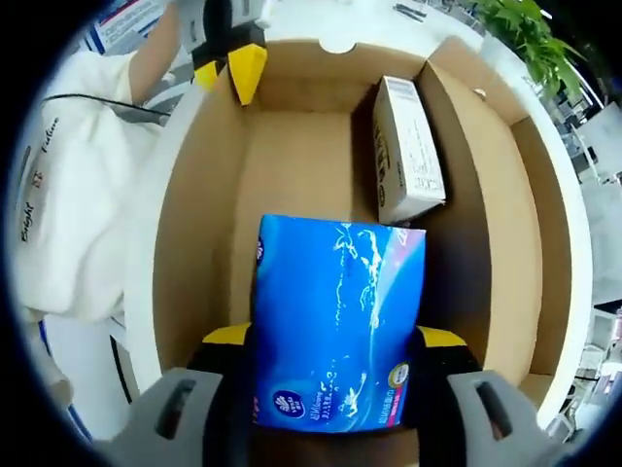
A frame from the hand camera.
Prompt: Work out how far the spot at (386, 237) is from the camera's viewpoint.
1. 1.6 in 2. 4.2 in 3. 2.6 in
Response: 2

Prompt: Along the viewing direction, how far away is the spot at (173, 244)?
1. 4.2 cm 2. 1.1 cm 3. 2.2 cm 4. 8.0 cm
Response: 4

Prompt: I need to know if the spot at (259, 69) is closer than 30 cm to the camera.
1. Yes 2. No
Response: 1

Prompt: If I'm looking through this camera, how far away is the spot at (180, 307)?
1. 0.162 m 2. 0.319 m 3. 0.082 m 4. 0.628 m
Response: 3

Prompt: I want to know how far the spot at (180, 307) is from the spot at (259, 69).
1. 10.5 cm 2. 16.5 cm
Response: 2

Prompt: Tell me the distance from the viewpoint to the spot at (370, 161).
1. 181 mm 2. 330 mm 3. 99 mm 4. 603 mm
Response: 1

